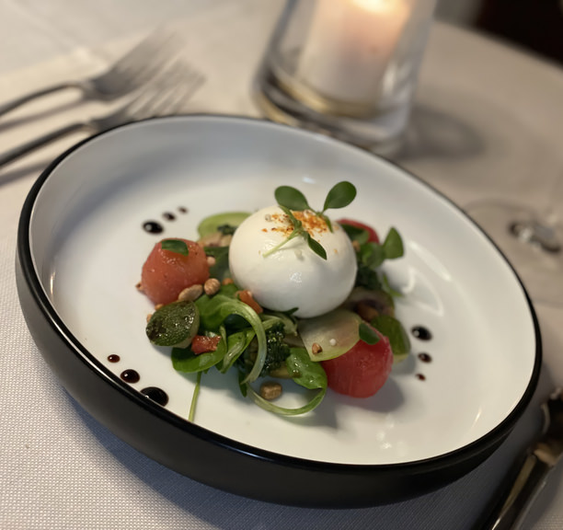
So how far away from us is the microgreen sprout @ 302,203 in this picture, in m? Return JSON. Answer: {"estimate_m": 0.364}
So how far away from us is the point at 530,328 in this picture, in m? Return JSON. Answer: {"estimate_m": 0.362}
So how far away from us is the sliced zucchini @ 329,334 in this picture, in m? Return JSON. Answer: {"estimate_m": 0.347}
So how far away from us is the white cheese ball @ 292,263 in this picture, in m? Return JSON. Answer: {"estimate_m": 0.349}
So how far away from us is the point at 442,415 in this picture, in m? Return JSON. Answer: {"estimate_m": 0.345}
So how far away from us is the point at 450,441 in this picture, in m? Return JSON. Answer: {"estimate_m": 0.335}
